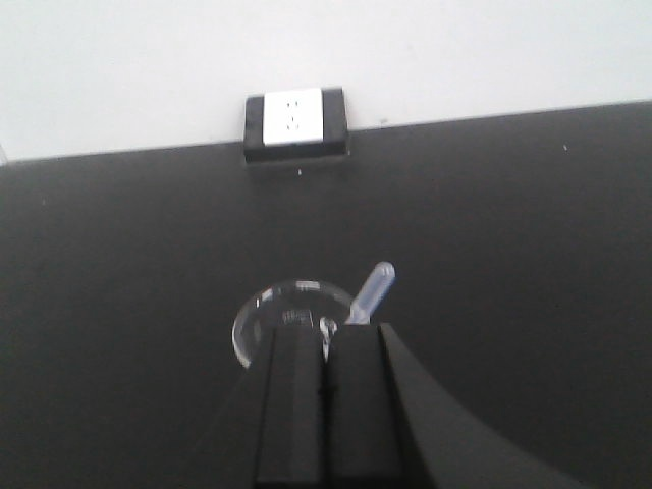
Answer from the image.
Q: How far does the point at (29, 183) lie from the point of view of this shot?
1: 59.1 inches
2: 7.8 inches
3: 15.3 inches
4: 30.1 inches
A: 4
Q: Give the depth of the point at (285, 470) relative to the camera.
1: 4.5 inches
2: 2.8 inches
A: 2
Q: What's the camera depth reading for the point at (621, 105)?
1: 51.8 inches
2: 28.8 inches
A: 2
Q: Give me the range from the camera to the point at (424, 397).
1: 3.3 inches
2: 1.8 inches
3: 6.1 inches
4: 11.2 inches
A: 1
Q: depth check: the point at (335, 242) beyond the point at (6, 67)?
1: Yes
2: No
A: 2
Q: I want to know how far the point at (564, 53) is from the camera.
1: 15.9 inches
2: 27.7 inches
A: 2
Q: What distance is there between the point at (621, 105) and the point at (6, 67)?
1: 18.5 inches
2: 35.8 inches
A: 2
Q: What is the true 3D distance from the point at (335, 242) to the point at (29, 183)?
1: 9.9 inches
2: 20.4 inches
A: 2
